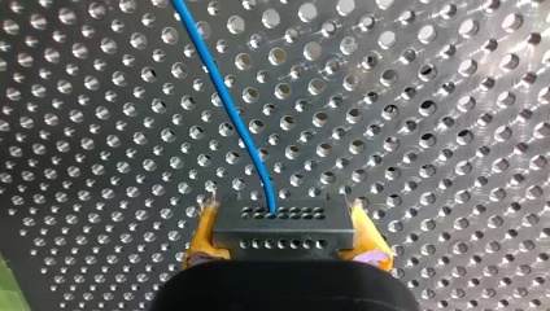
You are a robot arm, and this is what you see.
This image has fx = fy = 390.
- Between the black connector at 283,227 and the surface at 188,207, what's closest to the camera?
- Between the black connector at 283,227 and the surface at 188,207, the one more in the foreground is the black connector at 283,227.
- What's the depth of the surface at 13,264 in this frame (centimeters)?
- The surface at 13,264 appears at a camera distance of 34.1 centimeters.
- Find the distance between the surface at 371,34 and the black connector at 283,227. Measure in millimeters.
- As the crow flies, the surface at 371,34 to the black connector at 283,227 is 138 millimeters.
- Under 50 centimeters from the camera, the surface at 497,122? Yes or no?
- yes
